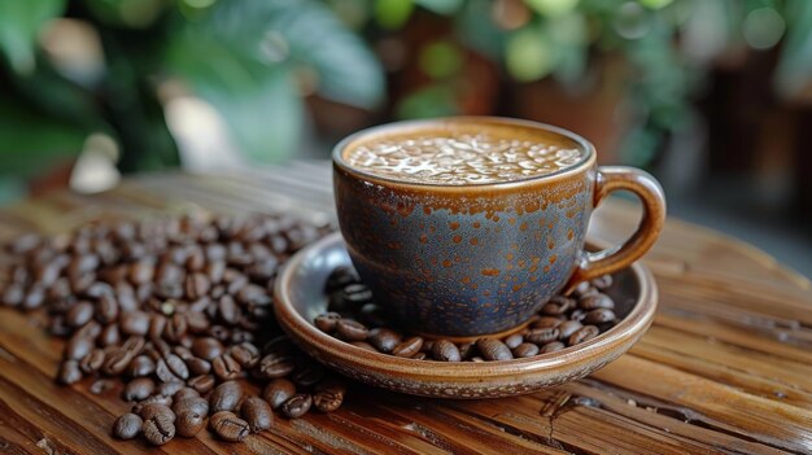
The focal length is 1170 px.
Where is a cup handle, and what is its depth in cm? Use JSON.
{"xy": [638, 236], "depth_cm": 41.6}
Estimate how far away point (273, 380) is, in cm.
40.6
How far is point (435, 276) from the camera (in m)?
0.39
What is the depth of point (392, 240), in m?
0.39
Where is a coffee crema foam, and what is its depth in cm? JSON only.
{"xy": [461, 157], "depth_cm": 41.7}
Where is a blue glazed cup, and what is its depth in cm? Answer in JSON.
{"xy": [481, 233], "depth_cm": 38.3}
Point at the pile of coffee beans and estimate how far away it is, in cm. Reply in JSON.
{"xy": [527, 342], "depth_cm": 40.2}
